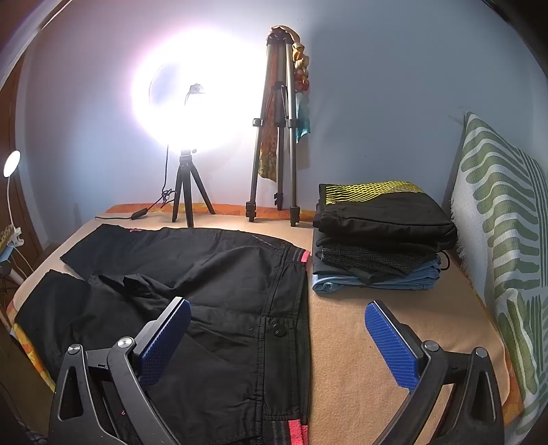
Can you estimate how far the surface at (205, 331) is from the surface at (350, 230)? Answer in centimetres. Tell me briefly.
24.5 centimeters or so.

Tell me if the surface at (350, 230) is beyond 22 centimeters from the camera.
yes

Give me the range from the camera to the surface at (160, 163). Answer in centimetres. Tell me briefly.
About 59.1 centimeters.

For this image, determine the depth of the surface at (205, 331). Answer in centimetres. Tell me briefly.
Close to 24.2 centimeters.

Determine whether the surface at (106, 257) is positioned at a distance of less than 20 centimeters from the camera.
no

